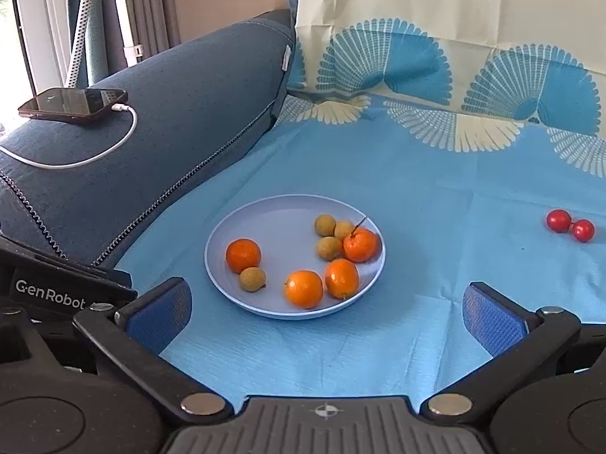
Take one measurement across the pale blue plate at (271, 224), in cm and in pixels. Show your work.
Actual size: about 20.0 cm
Edges: (203, 257), (385, 257)
Apparent size = 385 - 203 = 182 px
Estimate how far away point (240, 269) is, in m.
0.441
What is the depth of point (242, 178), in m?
0.599
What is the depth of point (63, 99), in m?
0.463
